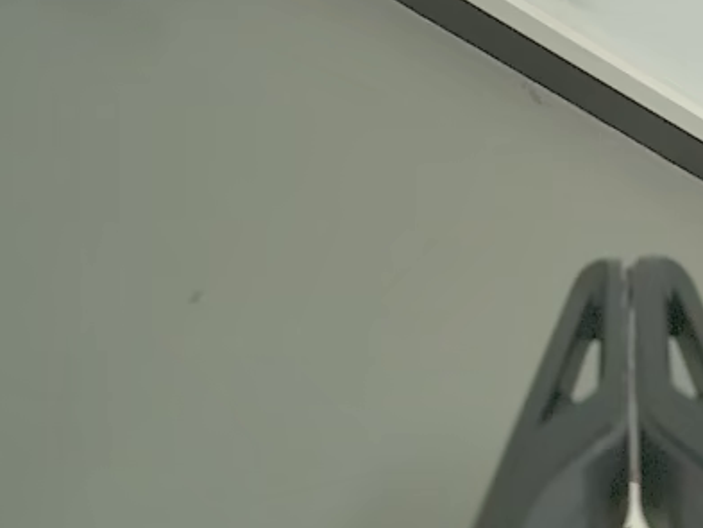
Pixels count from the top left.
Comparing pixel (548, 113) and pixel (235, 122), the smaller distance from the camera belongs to pixel (235, 122).
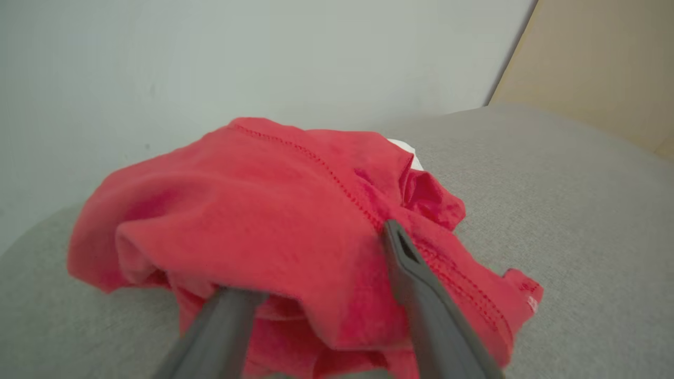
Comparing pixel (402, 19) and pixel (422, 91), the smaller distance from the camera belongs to pixel (402, 19).
